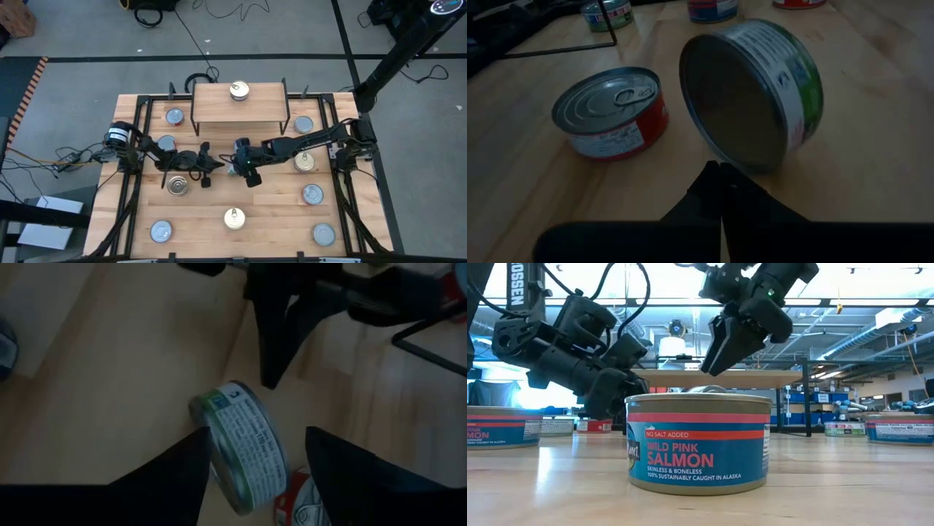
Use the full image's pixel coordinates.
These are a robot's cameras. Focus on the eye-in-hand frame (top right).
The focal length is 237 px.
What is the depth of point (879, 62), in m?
0.226
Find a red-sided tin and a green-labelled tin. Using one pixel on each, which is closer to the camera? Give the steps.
Red-sided tin: pixel (613, 109), depth ≈ 17.5 cm
Green-labelled tin: pixel (759, 92), depth ≈ 10.0 cm
Depths: 10.0 < 17.5
Answer: green-labelled tin
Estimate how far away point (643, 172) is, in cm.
16.5
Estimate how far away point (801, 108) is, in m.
0.103
